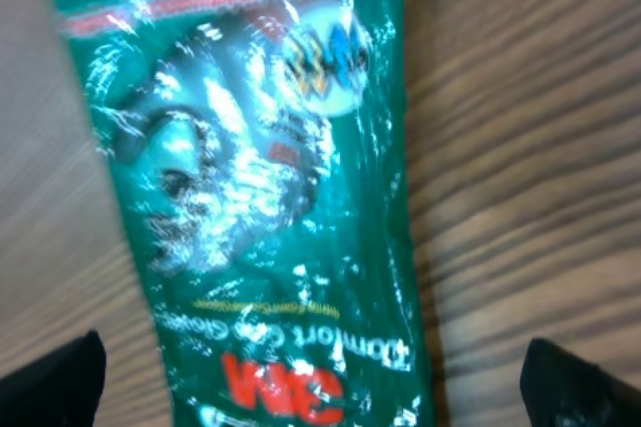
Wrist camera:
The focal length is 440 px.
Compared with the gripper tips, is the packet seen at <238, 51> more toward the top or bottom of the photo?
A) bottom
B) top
B)
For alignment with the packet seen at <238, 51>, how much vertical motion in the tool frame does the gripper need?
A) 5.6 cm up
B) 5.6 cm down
A)
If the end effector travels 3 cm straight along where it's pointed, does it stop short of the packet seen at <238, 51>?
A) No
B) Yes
B)
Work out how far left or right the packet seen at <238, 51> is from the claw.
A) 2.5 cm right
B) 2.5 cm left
B)
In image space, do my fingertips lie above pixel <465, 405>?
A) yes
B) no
A)
